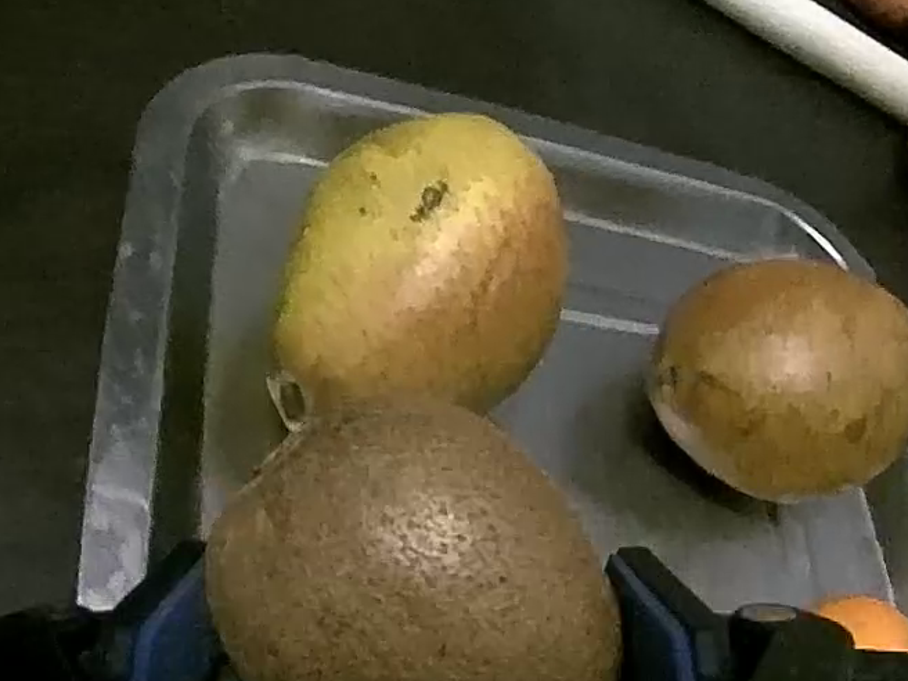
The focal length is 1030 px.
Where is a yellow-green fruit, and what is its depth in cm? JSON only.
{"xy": [425, 267], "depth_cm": 17.0}
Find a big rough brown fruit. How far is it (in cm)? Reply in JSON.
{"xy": [414, 606], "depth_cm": 11.4}
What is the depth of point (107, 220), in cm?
21.1
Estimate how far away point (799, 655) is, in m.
0.098
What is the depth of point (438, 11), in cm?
30.0
